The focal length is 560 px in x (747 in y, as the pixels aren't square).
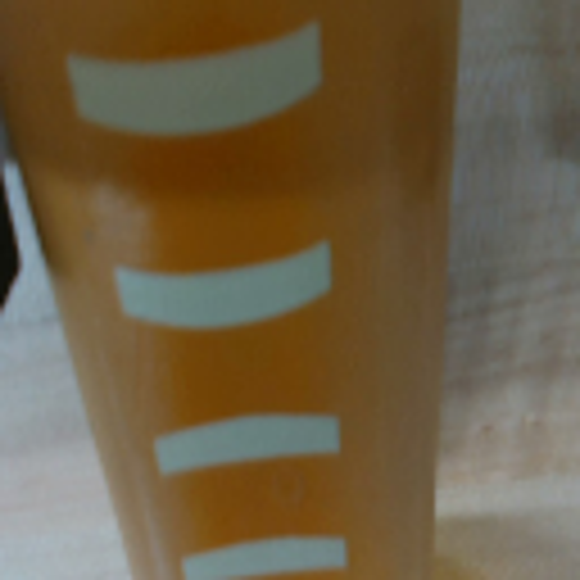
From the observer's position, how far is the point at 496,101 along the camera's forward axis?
0.076 meters

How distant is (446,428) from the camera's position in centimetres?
9.8

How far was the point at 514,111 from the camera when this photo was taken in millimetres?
76

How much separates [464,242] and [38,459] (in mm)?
75

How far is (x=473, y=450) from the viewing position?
3.94 inches

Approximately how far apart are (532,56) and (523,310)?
0.030 meters

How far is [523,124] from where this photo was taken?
7.7cm

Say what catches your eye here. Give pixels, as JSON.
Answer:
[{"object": "loaf", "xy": [251, 319]}]

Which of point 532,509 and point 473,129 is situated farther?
point 532,509

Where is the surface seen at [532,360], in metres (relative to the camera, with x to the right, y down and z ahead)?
(0.040, 0.009, 0.092)

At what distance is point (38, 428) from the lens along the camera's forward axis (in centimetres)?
9.4

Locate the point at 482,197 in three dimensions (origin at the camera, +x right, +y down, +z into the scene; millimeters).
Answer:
(28, -10, 81)

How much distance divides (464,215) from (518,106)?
0.013 metres

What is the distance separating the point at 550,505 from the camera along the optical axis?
4.16 inches

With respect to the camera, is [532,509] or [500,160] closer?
[500,160]

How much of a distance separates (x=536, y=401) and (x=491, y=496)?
0.058 ft

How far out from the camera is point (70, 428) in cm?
9.4
